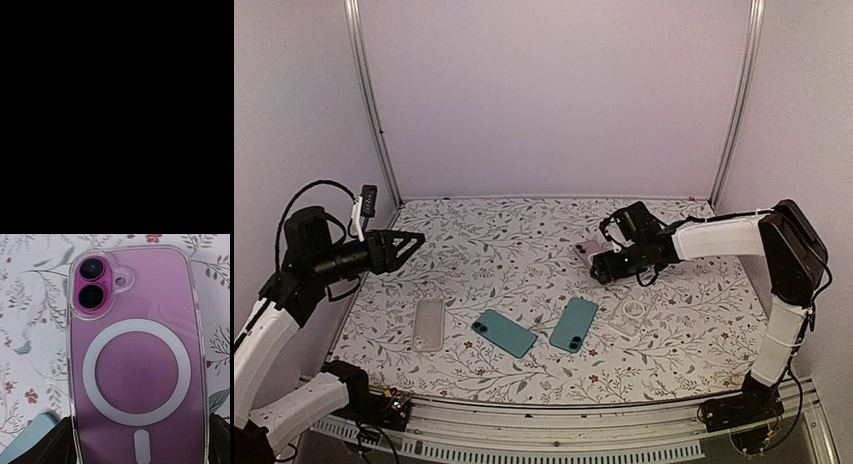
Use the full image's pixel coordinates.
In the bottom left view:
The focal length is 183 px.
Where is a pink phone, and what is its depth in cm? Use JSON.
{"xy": [136, 367], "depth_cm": 9.0}
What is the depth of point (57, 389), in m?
0.150
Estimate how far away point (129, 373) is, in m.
0.090
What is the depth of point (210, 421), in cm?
8.5
